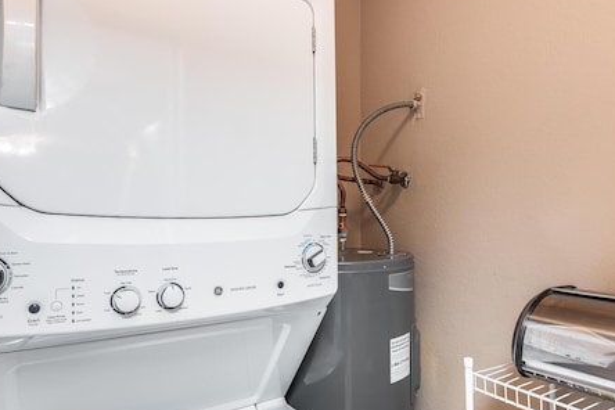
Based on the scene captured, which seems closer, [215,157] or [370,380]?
[215,157]

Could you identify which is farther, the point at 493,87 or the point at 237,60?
the point at 493,87

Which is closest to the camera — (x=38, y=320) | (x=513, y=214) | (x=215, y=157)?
(x=38, y=320)

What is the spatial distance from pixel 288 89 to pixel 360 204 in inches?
39.7

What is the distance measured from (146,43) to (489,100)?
1.02 meters

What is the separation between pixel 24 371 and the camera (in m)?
0.89

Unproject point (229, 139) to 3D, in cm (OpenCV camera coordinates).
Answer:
(-18, -15, 99)

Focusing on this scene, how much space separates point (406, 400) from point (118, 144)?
1.19 meters

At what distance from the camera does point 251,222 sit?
39.9 inches

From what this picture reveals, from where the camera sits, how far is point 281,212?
3.50 ft

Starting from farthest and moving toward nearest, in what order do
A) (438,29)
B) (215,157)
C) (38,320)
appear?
(438,29) > (215,157) > (38,320)

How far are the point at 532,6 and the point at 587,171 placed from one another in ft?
1.71

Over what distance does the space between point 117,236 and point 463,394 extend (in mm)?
1211

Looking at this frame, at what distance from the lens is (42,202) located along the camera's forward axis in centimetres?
80

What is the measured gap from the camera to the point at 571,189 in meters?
1.09

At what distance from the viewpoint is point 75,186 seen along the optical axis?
0.83m

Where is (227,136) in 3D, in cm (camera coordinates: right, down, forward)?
(-18, -16, 99)

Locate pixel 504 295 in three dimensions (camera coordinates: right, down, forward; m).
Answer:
(0.62, 0.29, 1.27)

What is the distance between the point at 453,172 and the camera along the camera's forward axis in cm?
146

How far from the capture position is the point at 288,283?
1044 mm

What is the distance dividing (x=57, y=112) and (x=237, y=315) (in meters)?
0.56

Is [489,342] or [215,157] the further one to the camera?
[489,342]

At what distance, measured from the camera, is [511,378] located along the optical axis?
3.83 ft
